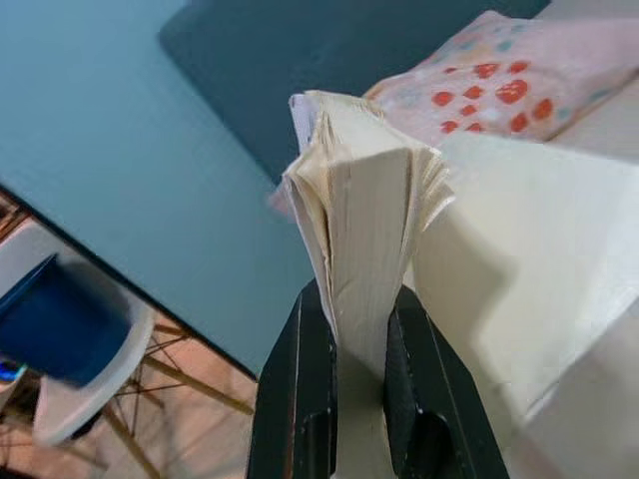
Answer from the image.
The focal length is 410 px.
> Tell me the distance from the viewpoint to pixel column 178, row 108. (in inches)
That's 35.6 inches.
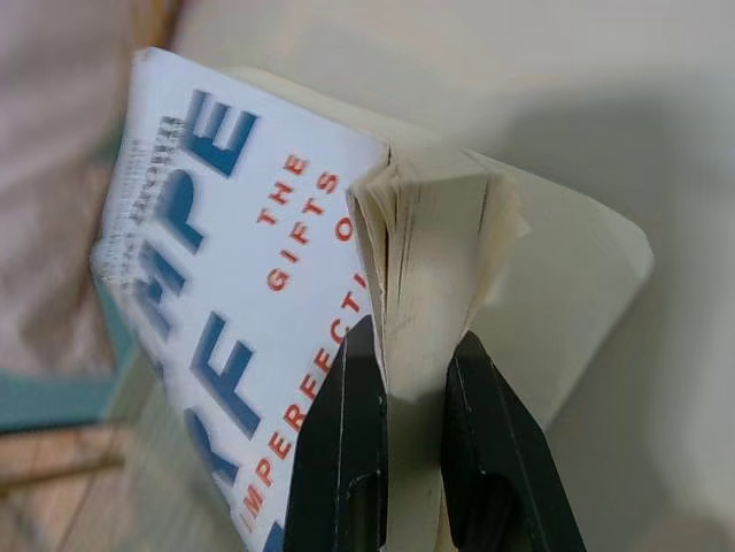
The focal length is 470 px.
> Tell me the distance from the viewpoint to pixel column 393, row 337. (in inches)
That's 3.0 inches.
